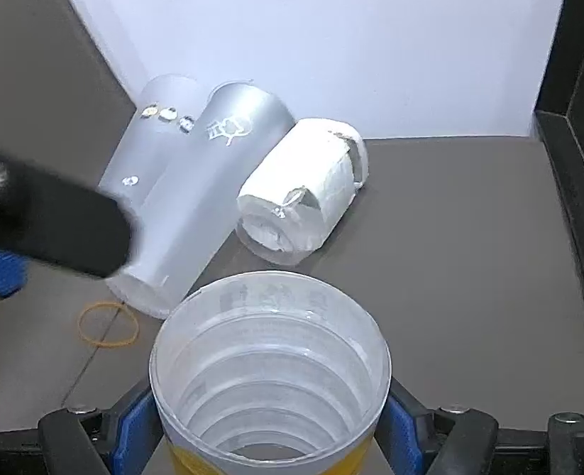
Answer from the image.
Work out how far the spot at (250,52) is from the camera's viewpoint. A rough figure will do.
504 mm
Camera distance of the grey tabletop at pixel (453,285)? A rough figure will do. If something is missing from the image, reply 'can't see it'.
359 mm
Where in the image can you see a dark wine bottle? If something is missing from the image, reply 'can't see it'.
can't see it
